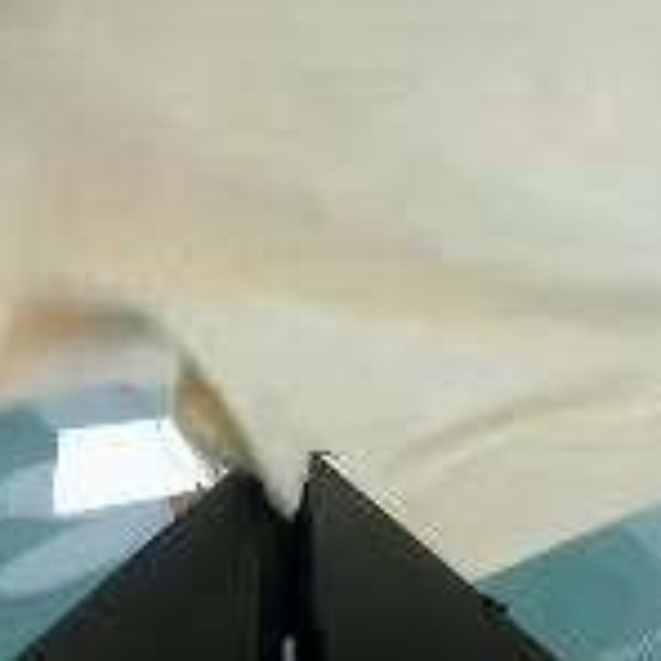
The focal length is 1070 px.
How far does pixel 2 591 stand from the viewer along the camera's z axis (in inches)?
8.99

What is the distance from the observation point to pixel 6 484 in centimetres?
21.7

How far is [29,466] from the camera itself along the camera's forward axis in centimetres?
21.8

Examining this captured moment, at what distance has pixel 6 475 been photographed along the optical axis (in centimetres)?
21.6
